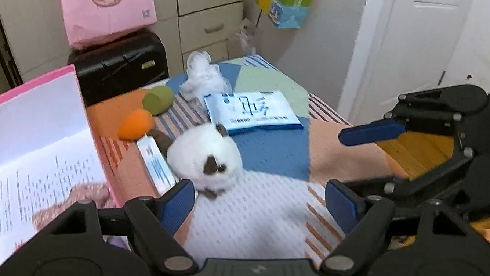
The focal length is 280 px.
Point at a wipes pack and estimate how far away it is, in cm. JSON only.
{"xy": [240, 111], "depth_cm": 37.1}
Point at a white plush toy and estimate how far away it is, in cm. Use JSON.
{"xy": [203, 156], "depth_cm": 25.8}
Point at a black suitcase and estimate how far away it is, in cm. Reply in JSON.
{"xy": [112, 69], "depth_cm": 77.0}
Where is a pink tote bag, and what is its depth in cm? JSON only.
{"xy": [106, 0], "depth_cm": 71.9}
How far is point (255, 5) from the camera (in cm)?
119.1
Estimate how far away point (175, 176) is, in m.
0.268
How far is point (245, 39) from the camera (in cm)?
121.7
